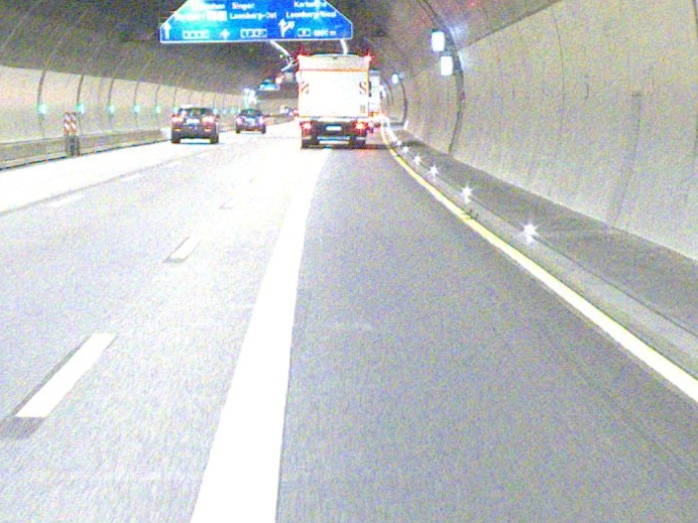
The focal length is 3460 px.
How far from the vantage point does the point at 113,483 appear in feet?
46.0

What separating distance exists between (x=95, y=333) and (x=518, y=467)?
866 centimetres

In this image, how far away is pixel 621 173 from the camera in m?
45.7

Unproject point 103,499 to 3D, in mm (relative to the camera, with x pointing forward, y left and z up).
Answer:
(13357, 949, -910)

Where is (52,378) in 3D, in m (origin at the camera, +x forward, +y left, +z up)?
(19.20, 1.64, -0.64)

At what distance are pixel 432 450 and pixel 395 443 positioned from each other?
1.66 ft

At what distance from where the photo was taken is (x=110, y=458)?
49.1 ft

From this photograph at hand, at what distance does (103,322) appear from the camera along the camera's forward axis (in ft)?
79.5

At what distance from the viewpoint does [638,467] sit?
14690 millimetres

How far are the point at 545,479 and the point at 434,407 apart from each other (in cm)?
332

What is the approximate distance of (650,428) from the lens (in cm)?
1646

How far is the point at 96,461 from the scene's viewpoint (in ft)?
48.4

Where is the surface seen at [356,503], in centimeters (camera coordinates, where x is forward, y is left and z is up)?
(1333, -3, -92)

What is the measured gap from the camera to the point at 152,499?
13.5m

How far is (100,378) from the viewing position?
19.3 m
